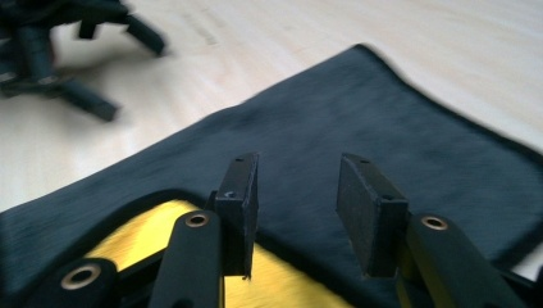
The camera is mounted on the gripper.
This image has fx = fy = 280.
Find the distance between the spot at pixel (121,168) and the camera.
about 19.2 centimetres

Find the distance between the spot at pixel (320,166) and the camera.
about 18.3 centimetres

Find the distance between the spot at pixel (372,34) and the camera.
about 28.0 centimetres

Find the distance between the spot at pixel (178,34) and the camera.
about 31.3 centimetres

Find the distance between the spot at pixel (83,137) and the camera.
about 22.6 centimetres

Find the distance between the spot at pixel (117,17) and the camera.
about 25.6 centimetres

